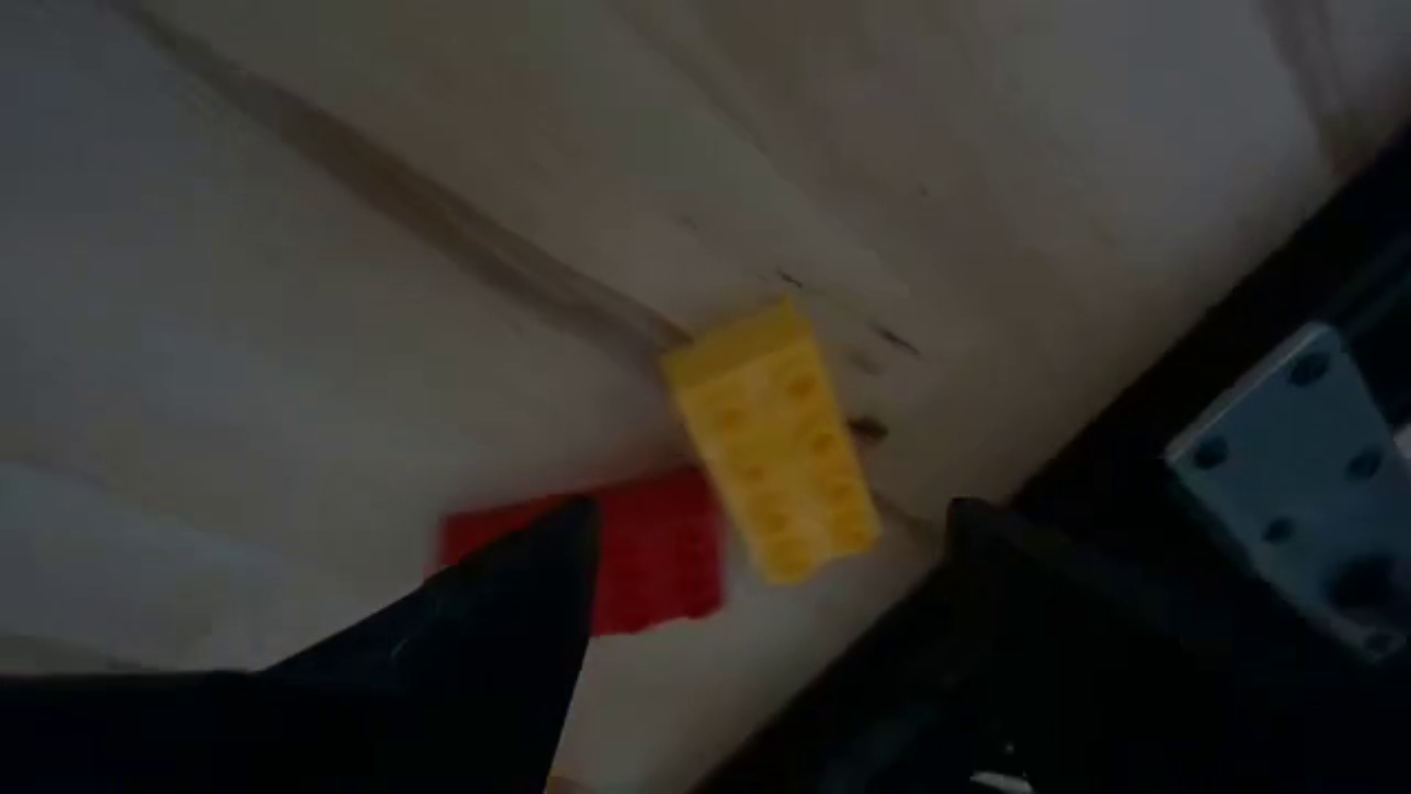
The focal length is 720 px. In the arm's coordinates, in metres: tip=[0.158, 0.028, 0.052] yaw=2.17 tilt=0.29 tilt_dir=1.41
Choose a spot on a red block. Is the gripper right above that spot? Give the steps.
Red block: pixel (658, 554)
Spot straight below the gripper: (711, 359)
Gap right in the image ≈ -0.015 m
Gap up in the image ≈ -0.047 m
Image right, in the arm's axes = (cos(yaw), sin(yaw)) = (cos(2.17), sin(2.17)) = (-0.564, 0.826)
Image up, in the arm's axes = (-sin(yaw), cos(yaw)) = (-0.826, -0.564)
Move = gap right × image right + gap up × image up = -0.015 × (-0.564, 0.826) + (-0.047) × (-0.826, -0.564) = (0.047, 0.014) m
Target = tip + move = (0.158, 0.028) + (0.047, 0.014) = (0.205, 0.042) m
Length of the move = √(0.047² + 0.014²) = 0.049 m
Lined up (within 0.02 m)? 0.049 ≥ 0.02, so no
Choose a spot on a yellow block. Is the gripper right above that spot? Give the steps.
Yellow block: pixel (772, 442)
Spot straight below the gripper: (711, 359)
Gap right in the image ≈ 0.011 m
Gap up in the image ≈ -0.019 m
Image right, in the arm's axes = (cos(yaw), sin(yaw)) = (cos(2.17), sin(2.17)) = (-0.564, 0.826)
Image up, in the arm's axes = (-sin(yaw), cos(yaw)) = (-0.826, -0.564)
Move = gap right × image right + gap up × image up = 0.011 × (-0.564, 0.826) + (-0.019) × (-0.826, -0.564) = (0.009, 0.020) m
Target = tip + move = (0.158, 0.028) + (0.009, 0.020) = (0.167, 0.048) m
Length of the move = √(0.009² + 0.020²) = 0.022 m
Lined up (within 0.02 m)? 0.022 ≥ 0.02, so no
